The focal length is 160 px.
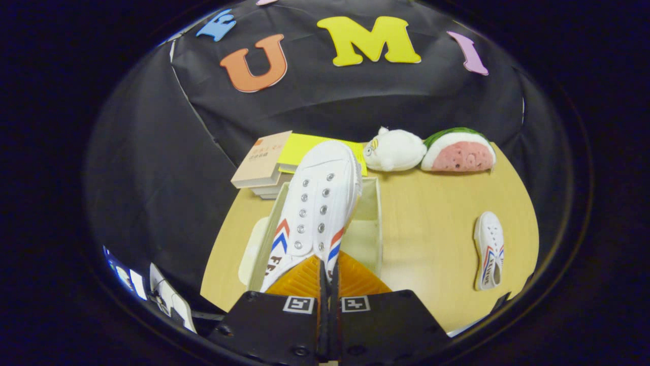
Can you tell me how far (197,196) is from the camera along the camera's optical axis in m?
0.626

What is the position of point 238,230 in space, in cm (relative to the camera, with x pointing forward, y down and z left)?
(46.5, 16.3, 30.1)

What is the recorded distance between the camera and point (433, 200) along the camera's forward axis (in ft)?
1.281

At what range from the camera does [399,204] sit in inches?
16.30

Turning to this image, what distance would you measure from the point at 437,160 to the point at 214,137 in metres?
1.013

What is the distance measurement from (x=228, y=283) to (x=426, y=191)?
0.645m

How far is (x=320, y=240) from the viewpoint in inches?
5.30

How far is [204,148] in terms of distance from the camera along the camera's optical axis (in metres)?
0.649

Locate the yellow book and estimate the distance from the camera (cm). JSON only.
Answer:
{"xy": [304, 145], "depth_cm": 49.8}

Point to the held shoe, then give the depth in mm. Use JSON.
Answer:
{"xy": [315, 213], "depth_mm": 147}

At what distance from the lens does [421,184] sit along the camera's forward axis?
43.8 centimetres

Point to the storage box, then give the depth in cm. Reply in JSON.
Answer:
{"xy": [369, 223], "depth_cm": 38.8}

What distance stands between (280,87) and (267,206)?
53.3 cm

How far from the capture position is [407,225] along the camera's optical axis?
36.1 cm

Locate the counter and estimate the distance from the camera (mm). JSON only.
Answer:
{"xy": [431, 239], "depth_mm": 312}

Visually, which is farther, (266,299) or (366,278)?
(366,278)

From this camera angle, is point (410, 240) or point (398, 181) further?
point (398, 181)

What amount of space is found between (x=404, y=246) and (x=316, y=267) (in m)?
0.289

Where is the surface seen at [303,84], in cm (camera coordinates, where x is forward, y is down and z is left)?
(51.0, -45.7, 10.2)

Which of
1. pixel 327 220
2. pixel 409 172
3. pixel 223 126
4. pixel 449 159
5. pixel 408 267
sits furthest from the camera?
pixel 223 126

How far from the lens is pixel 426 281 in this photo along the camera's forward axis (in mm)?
245
